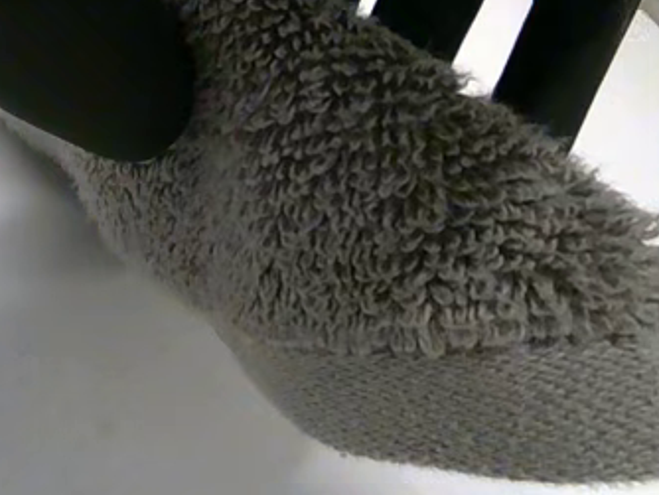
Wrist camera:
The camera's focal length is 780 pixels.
Question: What depth would a depth sensor at the camera report for the spot at (125,494)?
Answer: 6.0 in from the camera.

Question: Now determine: the spot at (154,464) or the spot at (626,52), which is farther from the camera?
Answer: Probably the spot at (626,52).

Question: Need depth of the spot at (652,62) from the camera.
Answer: The camera is 21.7 in from the spot at (652,62).

Question: Is the spot at (44,338) more remote from the camera than the spot at (466,46)? Yes or no?
Answer: no

